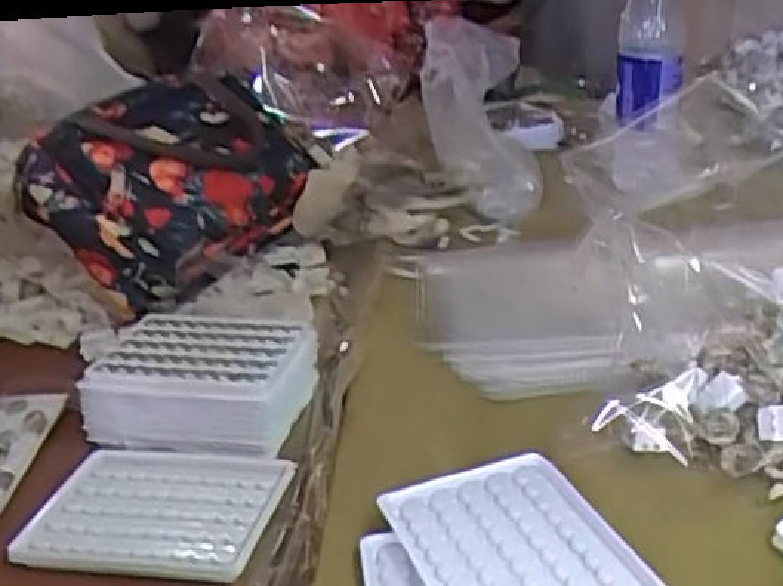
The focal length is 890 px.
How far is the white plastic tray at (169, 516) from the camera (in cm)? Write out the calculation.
Edge pixels: (7, 558), (295, 465)
Actual size ~ 17.4 cm
Apparent size = sqrt((295 - 7)**2 + (558 - 465)**2) = 303 px
Distance = focal length * actual size / apparent size = 890 * 17.4 / 303 = 51.1 cm
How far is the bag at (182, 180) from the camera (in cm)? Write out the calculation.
Edge pixels: (68, 247), (265, 112)
Actual size ~ 20.4 cm
Apparent size = sqrt((265 - 68)**2 + (247 - 112)**2) = 239 px
Distance = focal length * actual size / apparent size = 890 * 20.4 / 239 = 76.0 cm
